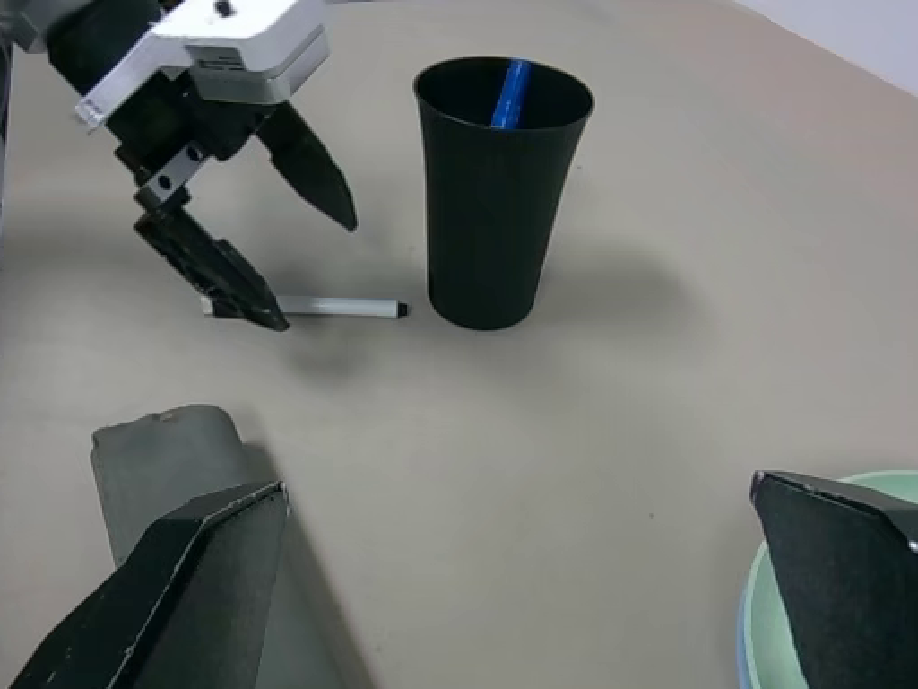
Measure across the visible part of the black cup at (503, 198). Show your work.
Physical size ~ 12.5 cm
Opposite edges: (503, 58), (503, 327)
Apparent size = 327 - 58 = 269 px
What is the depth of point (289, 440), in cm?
29.7
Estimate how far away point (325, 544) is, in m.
0.26
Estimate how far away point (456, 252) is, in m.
0.33
